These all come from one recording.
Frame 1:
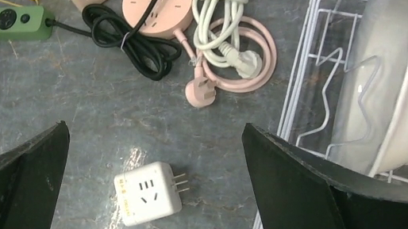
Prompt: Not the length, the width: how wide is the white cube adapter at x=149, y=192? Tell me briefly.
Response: Best guess: 5.6 centimetres.

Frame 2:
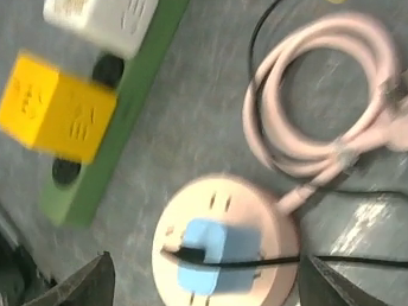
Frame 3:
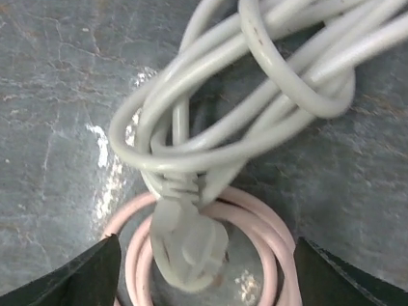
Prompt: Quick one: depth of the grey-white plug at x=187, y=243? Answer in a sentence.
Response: It's about 16.0 centimetres away.

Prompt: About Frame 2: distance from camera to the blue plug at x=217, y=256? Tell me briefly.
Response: Somewhere near 25.0 centimetres.

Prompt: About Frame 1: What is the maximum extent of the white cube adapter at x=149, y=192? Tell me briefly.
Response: 8.0 centimetres.

